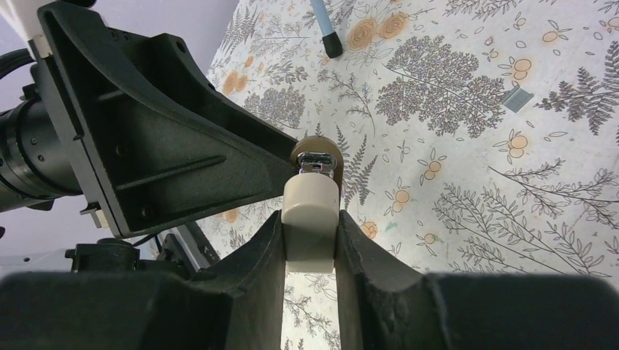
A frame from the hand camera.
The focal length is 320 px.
1. Which sits closer to the camera, point column 211, row 165 or point column 527, row 149, in this frame?
1) point column 211, row 165
2) point column 527, row 149
1
2. Which sits closer to the camera, point column 225, row 192 or point column 521, row 229, in this frame?
1) point column 521, row 229
2) point column 225, row 192
2
3. Which sits closer to the camera, point column 55, row 111 or point column 144, row 329, in this frame?
1) point column 55, row 111
2) point column 144, row 329
2
4. From the camera, how far is point column 193, row 306?
1) 175mm
2) 41mm
3) 85mm
4) 20mm
2
5. Point column 144, row 329 is how far from point column 225, row 192?
1) 171mm
2) 243mm
3) 85mm
4) 121mm
4
6. Estimate the real-world distance between point column 521, row 229 and point column 527, row 149.
1) 35mm
2) 86mm
3) 23mm
4) 55mm
4
